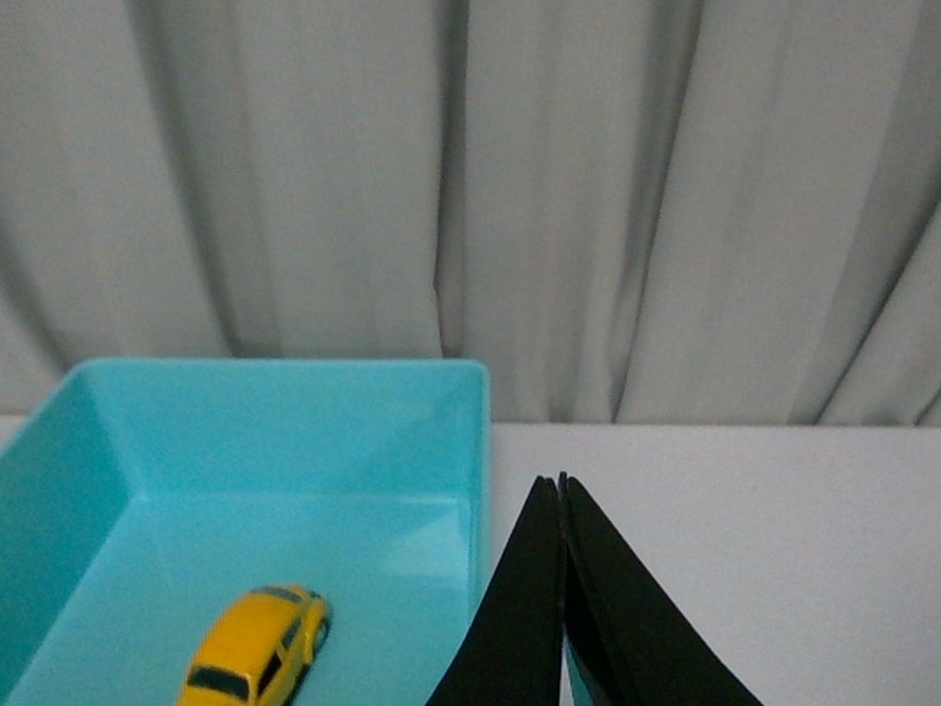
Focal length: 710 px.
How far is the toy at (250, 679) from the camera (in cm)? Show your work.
Physical span ≈ 4.7 cm
Opposite edges: (199, 651), (286, 700)
Span in the image = √((286 − 199)² + (700 − 651)²) = 100 px
Depth = focal length × physical span ÷ span in the image = 710 × 4.7 ÷ 100 = 33.4 cm
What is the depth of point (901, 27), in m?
0.360
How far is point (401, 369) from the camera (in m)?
0.413
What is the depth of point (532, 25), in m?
0.364
